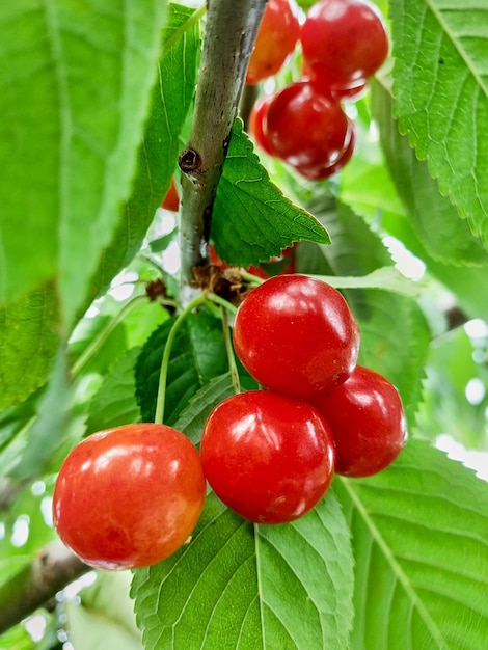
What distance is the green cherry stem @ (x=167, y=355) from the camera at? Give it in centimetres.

17.5 centimetres

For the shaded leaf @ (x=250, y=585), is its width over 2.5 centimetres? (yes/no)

yes

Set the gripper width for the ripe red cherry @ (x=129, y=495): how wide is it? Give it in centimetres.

2.3 centimetres

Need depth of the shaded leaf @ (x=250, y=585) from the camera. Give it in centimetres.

16.6 centimetres

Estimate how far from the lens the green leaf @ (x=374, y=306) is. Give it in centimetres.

21.8 centimetres

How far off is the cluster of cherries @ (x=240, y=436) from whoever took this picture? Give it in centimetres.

14.4 centimetres

